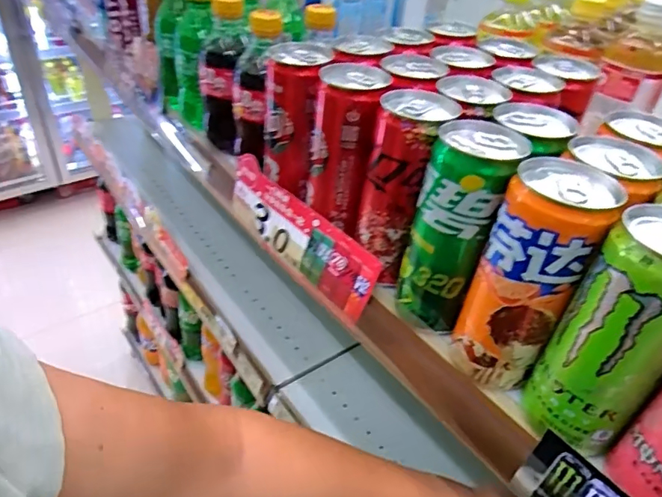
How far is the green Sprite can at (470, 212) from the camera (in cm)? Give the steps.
Edges: (494, 122), (406, 318)
Actual span: about 15.0 cm
Span in the image = sqrt((494 - 406)^2 + (318 - 122)^2) = 215 px
Focal length: about 490 px
Distance from the camera = focal length * actual span / span in the image = 490 * 15.0 / 215 = 34.2 cm
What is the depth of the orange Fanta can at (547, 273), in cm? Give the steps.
Edges: (585, 164), (463, 372)
Actual span: about 14.9 cm
Span in the image = sqrt((585 - 463)^2 + (372 - 164)^2) = 241 px
Distance from the camera = focal length * actual span / span in the image = 490 * 14.9 / 241 = 30.3 cm
